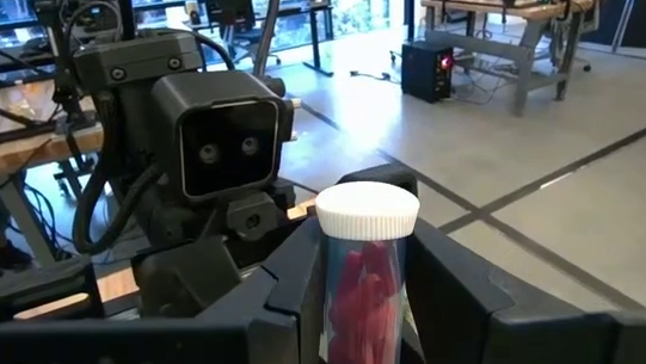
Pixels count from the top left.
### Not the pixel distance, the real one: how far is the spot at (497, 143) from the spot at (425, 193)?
0.85 m

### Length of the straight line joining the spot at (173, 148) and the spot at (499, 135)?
3.07 m

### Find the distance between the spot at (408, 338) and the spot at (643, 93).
4.29 m

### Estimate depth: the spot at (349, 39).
4.84 m

